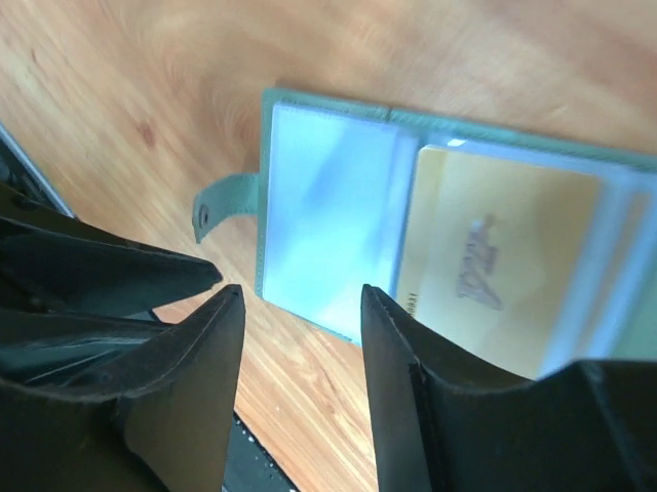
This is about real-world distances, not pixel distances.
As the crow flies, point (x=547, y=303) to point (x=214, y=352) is 11.1 centimeters.
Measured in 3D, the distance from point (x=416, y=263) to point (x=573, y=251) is 5.0 centimeters.
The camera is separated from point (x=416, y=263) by 16.5 centimeters.
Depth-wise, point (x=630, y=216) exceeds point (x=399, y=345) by 4.0 centimeters.
